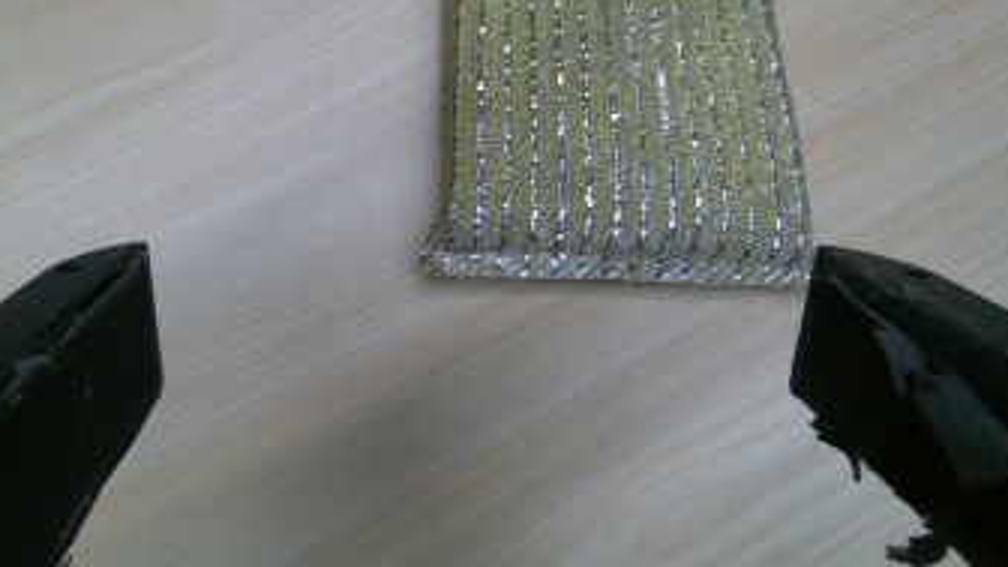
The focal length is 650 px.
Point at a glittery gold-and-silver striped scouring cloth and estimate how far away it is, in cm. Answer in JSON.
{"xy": [622, 157], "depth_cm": 16.6}
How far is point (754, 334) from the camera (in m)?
0.159
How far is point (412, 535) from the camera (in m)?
0.142
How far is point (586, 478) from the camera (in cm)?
14.7
